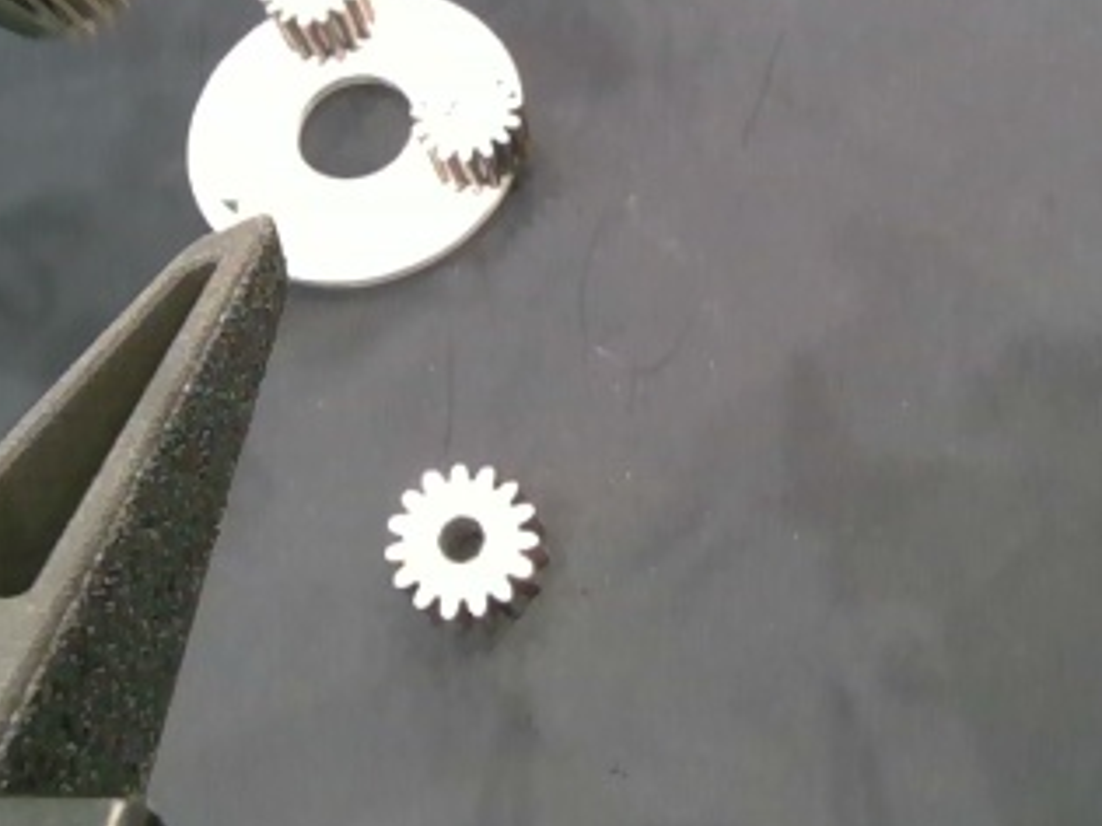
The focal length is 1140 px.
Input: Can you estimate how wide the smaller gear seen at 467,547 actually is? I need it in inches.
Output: 2.0 inches, roughly.
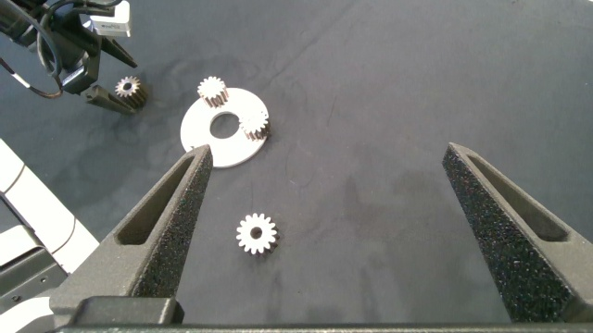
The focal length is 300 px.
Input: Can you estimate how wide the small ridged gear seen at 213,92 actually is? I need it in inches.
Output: 1.6 inches, roughly.
